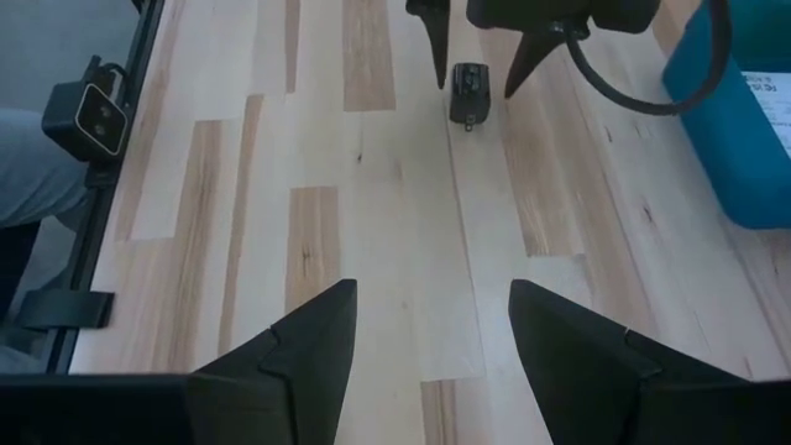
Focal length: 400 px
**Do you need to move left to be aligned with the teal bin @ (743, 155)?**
no

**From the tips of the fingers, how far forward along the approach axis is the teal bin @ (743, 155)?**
about 19.2 centimetres

